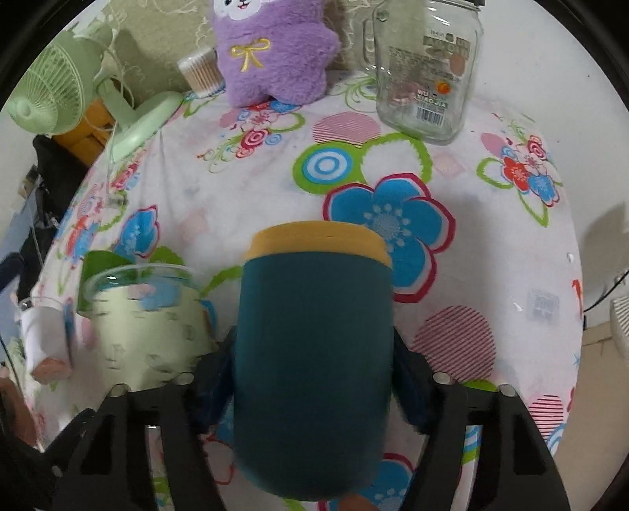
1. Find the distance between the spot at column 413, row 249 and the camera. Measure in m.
0.133 metres
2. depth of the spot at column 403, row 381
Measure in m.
0.080 metres
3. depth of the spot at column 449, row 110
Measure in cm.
12.3 centimetres
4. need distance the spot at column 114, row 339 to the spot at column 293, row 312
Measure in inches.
3.1 inches
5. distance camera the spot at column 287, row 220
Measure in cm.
15.5 centimetres
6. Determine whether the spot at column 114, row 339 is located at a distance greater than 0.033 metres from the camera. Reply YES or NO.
YES
